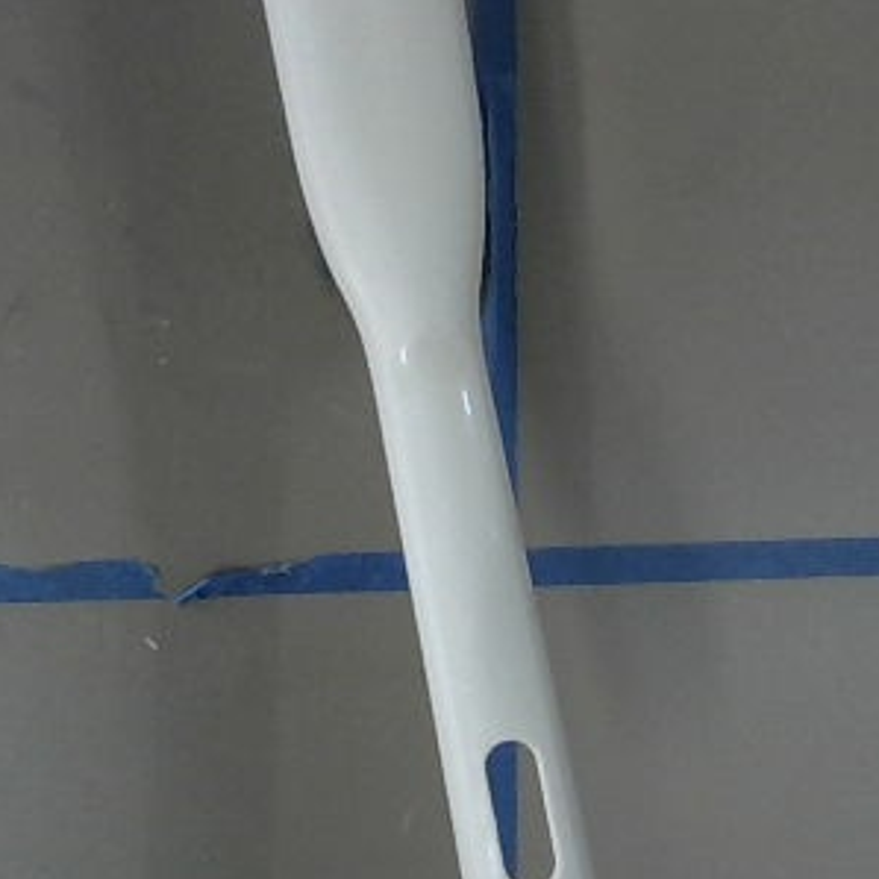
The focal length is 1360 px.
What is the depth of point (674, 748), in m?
0.34
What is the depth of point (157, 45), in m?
0.31
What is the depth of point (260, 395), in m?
0.33
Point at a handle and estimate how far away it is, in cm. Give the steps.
Position in the image: (474, 598)
Opposite edges: (424, 655), (540, 632)
Size in the image = √((540 - 424)² + (655 - 632)²) = 118 px
Physical size ≈ 2.3 cm
Depth = focal length · physical size / size in the image = 1360 · 2.3 / 118 = 26.5 cm
